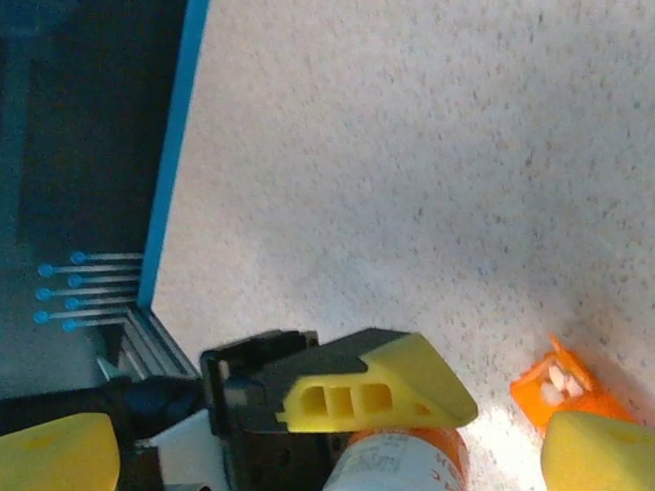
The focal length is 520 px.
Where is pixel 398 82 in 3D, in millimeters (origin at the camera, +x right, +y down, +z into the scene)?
(54, -122, 389)

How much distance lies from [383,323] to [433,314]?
1.93 inches

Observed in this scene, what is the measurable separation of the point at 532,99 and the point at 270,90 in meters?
0.279

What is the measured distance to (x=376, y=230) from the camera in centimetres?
40.5

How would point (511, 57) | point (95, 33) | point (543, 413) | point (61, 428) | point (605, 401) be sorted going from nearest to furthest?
point (61, 428) → point (605, 401) → point (543, 413) → point (511, 57) → point (95, 33)

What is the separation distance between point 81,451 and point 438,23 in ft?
1.171

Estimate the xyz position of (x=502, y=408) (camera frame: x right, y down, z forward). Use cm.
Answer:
(10.9, 10.2, 32.4)

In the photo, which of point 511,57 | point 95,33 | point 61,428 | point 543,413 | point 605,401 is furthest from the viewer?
point 95,33

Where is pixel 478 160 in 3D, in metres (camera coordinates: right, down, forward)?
(0.098, -0.055, 0.338)

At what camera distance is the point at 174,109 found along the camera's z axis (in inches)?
27.27

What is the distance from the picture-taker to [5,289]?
674 millimetres

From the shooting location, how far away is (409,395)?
167mm

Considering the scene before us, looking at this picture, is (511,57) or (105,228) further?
(105,228)

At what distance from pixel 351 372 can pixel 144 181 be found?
2.083 ft

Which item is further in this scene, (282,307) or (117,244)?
(117,244)

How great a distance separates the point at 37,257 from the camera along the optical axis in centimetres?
68.2

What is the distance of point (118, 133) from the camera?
2.238ft

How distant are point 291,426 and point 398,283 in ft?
0.717

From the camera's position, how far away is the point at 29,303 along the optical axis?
70.0 centimetres

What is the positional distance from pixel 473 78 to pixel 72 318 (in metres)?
0.658

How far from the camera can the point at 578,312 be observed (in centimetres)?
28.9

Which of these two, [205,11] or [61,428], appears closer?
[61,428]

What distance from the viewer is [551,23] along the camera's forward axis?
301 mm
